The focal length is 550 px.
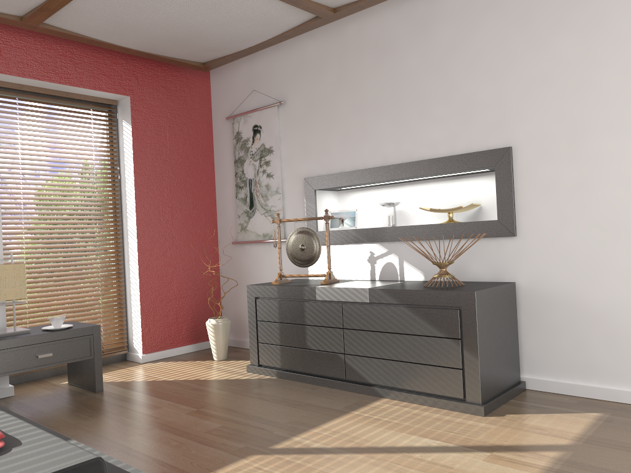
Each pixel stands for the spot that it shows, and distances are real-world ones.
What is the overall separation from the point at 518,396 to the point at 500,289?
1.96 feet

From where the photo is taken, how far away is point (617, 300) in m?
2.77

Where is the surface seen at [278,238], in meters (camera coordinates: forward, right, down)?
(3.82, -0.26, 0.02)

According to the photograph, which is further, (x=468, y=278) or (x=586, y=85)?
(x=468, y=278)

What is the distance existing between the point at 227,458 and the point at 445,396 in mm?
1175

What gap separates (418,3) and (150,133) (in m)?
2.30

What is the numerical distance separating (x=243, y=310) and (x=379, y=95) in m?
2.15

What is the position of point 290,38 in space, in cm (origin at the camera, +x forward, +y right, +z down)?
(395, -18, -143)

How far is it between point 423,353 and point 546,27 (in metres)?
1.88

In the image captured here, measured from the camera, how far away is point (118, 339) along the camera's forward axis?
4357 mm

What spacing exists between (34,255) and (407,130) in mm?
2762

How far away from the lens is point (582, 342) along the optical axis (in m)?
2.88

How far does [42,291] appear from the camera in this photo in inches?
155

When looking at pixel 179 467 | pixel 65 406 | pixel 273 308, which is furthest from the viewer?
pixel 273 308

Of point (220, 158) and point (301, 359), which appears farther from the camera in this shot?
point (220, 158)

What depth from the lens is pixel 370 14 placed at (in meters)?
3.73

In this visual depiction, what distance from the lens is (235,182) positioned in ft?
15.5

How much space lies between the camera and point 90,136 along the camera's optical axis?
424 cm

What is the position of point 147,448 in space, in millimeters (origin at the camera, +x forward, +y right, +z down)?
(2450, -753, 952)

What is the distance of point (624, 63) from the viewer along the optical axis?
2713 millimetres

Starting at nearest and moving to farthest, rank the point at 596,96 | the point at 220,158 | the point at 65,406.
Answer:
the point at 596,96, the point at 65,406, the point at 220,158

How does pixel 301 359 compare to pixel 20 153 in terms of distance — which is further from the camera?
pixel 20 153

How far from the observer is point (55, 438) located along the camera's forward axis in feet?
5.68
